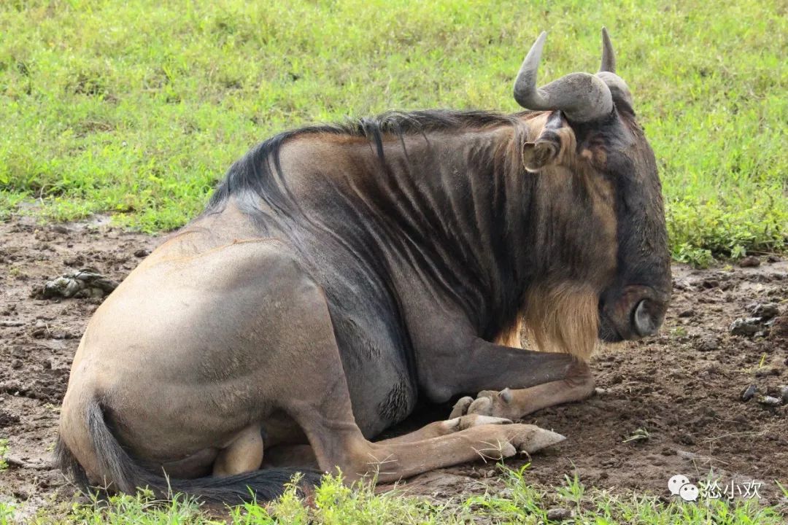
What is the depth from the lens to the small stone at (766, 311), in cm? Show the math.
Opposite edges: (750, 312), (779, 311)
Real size across the view: about 15.8 cm
Size in pixels = sqrt((779 - 750)^2 + (312 - 311)^2) = 29 px
Focal length: about 2330 px
Distance from the camera = focal length * real size / size in pixels = 2330 * 15.8 / 29 = 1269.4 cm
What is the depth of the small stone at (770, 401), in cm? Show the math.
Opposite edges: (758, 399), (782, 403)
Real size across the view: about 11.2 cm
Size in pixels = sqrt((782 - 758)^2 + (403 - 399)^2) = 24 px
Distance from the camera = focal length * real size / size in pixels = 2330 * 11.2 / 24 = 1087.3 cm
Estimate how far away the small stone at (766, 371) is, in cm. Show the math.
Opposite edges: (754, 373), (781, 370)
Real size across the view: about 13.6 cm
Size in pixels = sqrt((781 - 754)^2 + (373 - 370)^2) = 27 px
Distance from the camera = focal length * real size / size in pixels = 2330 * 13.6 / 27 = 1173.6 cm
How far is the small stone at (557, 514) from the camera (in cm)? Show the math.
Opposite edges: (546, 515), (572, 513)
Real size across the view: about 9.1 cm
Size in pixels = sqrt((572 - 546)^2 + (515 - 513)^2) = 26 px
Distance from the camera = focal length * real size / size in pixels = 2330 * 9.1 / 26 = 815.5 cm
